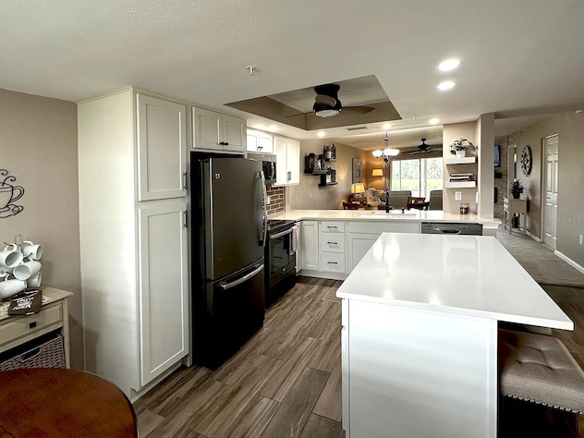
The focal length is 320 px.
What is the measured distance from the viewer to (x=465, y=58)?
1902 mm

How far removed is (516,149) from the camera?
8.01 m

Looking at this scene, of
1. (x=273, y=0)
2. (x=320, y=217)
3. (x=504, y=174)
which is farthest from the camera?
(x=504, y=174)

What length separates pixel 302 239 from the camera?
459 centimetres

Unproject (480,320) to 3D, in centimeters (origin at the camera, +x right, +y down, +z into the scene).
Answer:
(73, 39, 125)

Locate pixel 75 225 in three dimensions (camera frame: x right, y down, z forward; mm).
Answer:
(-1627, 52, 2420)

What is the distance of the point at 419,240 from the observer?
265 centimetres

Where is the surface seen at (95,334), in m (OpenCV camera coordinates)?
(-1.46, 0.86, 2.39)

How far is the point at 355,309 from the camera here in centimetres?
148

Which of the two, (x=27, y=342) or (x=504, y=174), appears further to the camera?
(x=504, y=174)

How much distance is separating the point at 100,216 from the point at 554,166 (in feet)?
23.2

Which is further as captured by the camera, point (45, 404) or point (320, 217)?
point (320, 217)

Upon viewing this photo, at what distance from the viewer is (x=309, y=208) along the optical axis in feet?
18.9

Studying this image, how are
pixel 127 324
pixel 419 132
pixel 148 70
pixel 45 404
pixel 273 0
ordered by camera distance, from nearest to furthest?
pixel 45 404, pixel 273 0, pixel 148 70, pixel 127 324, pixel 419 132

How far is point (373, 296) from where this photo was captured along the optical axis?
140cm

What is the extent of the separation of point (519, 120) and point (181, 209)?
6.14 m

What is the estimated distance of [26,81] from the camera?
192 cm

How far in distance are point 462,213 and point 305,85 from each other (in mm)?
3065

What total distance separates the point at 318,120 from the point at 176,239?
263 centimetres

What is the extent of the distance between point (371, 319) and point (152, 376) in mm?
1681

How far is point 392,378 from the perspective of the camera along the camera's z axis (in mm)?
1412

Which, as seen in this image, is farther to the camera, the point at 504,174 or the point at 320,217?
the point at 504,174

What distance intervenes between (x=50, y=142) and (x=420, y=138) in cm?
710
